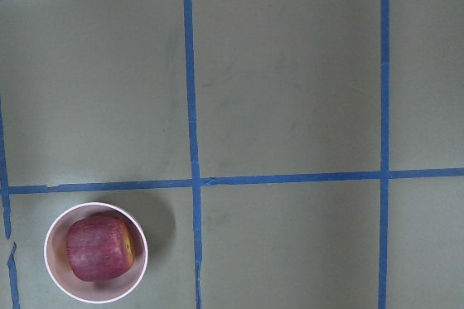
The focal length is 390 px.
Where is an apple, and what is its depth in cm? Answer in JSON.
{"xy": [100, 248], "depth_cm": 42.7}
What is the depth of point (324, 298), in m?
0.50
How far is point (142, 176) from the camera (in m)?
0.48
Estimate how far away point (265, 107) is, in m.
0.47
